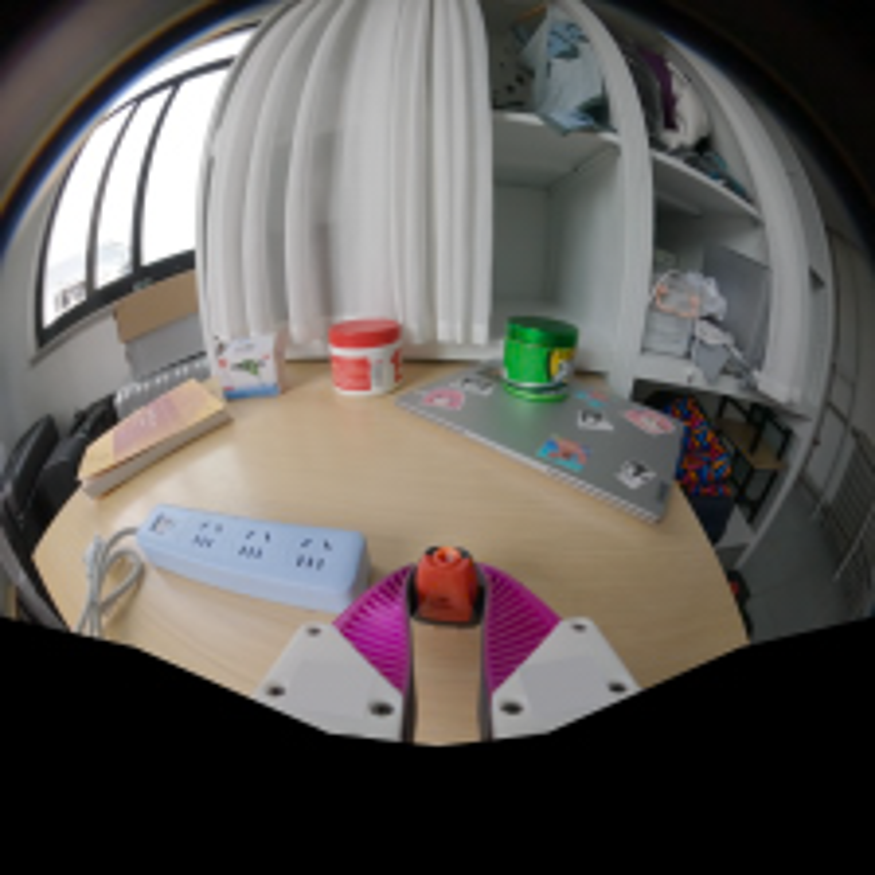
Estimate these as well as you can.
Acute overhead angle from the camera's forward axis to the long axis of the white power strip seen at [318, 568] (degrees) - 89 degrees
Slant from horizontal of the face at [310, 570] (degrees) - 3 degrees
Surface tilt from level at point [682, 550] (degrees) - 0 degrees
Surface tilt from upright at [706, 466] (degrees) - 53 degrees
